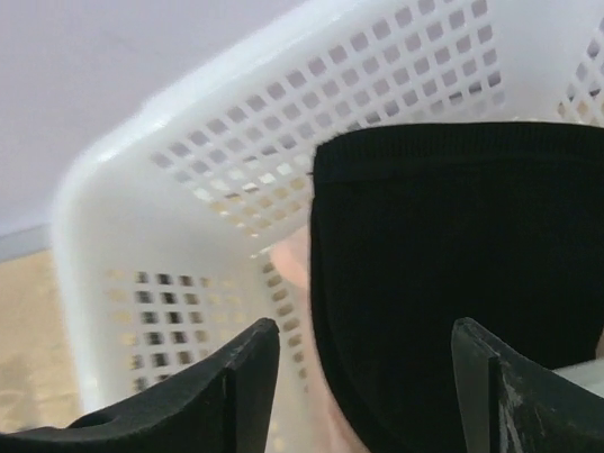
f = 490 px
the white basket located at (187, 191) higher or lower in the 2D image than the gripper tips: higher
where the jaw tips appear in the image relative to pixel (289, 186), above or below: below
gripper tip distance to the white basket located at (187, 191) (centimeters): 13.6
